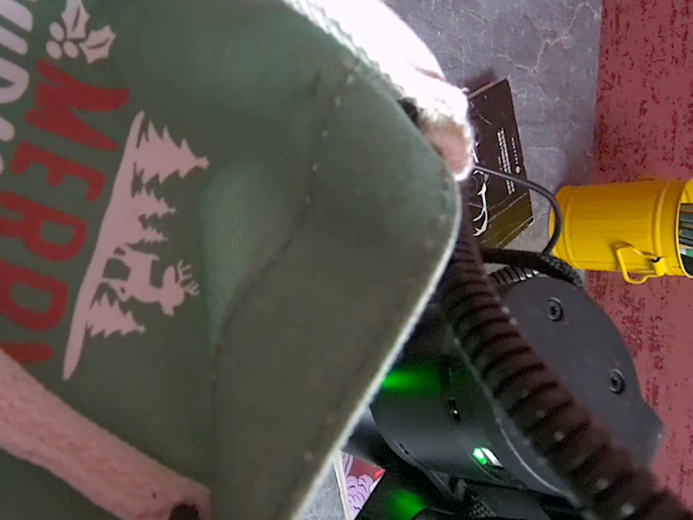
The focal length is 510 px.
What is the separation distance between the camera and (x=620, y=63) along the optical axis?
2.568 feet

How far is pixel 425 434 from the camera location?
18.4 centimetres

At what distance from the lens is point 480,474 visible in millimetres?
180

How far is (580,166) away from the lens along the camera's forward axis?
0.72 metres

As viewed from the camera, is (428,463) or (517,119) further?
(517,119)

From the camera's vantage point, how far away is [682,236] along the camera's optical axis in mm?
577

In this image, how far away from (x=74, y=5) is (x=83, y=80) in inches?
0.72

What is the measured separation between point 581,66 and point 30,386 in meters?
0.74

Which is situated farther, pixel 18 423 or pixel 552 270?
pixel 552 270

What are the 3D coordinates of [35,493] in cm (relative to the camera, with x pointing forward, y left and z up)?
(10.5, 7.0, -5.0)

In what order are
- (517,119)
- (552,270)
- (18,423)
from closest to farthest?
(18,423)
(552,270)
(517,119)

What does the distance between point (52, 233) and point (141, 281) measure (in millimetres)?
26

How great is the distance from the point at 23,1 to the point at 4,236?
0.06 m

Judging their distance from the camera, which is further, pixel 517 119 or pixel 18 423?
pixel 517 119

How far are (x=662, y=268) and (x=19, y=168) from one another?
614mm

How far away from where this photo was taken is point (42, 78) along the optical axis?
118 mm

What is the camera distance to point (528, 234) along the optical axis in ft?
2.05

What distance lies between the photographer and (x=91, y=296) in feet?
0.39

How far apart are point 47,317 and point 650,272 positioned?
0.62 metres

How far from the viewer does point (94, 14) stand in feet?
0.40

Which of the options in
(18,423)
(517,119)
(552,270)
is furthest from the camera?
(517,119)

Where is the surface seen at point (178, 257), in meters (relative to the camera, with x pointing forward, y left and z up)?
(0.128, 0.044, 0.001)

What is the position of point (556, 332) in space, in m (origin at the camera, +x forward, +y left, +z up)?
(0.174, -0.059, -0.020)
